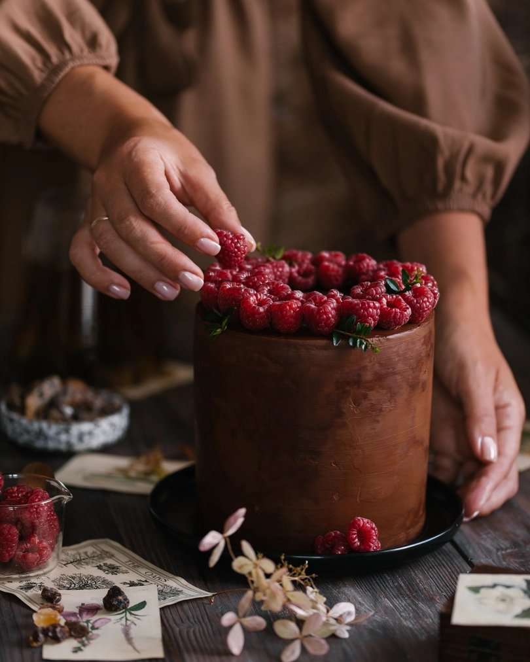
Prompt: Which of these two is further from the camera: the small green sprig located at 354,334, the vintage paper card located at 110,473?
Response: The vintage paper card.

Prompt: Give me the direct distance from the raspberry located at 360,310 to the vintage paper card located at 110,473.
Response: 0.302 m.

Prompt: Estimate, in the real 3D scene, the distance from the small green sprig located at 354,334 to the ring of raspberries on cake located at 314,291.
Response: 0.060 m.

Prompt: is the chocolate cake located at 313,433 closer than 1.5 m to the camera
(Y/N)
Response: Y.

